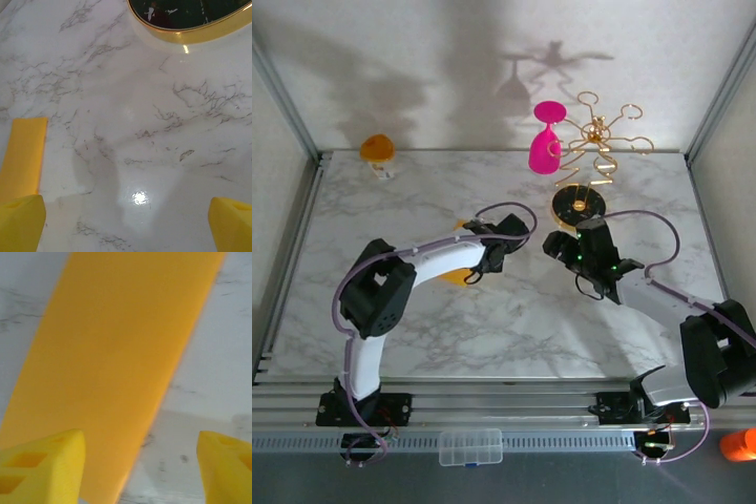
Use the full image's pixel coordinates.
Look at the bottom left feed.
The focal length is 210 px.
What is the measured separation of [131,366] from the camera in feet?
0.43

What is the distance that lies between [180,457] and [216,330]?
80 millimetres

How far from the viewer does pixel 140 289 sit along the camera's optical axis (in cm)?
12.9

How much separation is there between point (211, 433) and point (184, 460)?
50mm

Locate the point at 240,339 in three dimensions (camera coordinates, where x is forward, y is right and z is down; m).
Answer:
(0.114, 0.066, -0.022)

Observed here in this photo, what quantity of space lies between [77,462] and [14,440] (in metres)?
0.09

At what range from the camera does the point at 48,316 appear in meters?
0.15

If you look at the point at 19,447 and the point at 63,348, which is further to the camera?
the point at 63,348

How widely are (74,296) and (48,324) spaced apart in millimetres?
27

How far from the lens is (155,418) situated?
130 millimetres

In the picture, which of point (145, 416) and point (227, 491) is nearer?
point (227, 491)

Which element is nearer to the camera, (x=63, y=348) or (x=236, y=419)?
(x=236, y=419)

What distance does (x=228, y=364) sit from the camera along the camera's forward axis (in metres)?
0.12

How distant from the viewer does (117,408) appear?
13.4 cm

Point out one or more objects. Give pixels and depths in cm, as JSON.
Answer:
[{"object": "paper plane", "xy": [109, 357], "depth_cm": 13.4}]

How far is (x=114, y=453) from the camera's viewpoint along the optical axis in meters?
0.14

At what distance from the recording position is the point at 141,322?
128mm

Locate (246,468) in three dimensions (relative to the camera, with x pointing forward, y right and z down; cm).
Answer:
(5.9, 3.6, 2.7)
